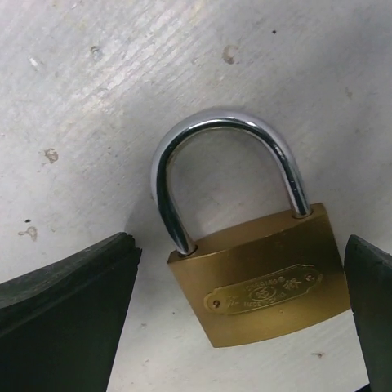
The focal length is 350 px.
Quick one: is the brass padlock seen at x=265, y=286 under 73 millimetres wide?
yes
